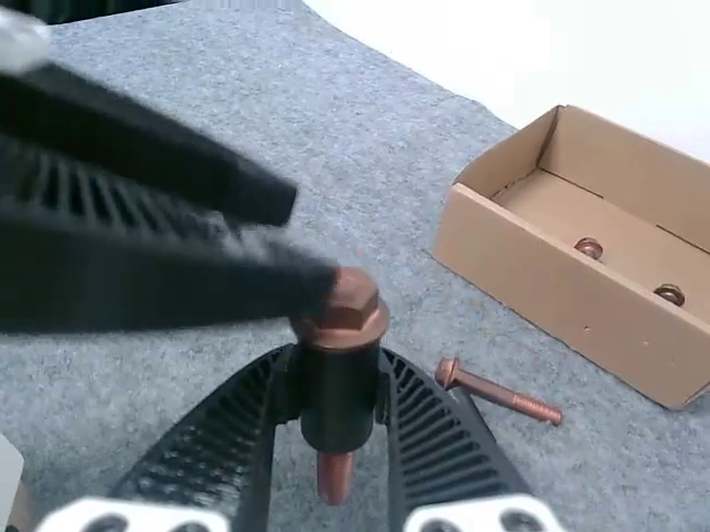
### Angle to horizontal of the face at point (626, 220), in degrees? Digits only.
3

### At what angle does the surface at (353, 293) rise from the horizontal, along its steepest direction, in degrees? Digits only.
5

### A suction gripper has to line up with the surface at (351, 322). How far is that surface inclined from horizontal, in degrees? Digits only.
72

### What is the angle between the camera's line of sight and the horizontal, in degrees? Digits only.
46

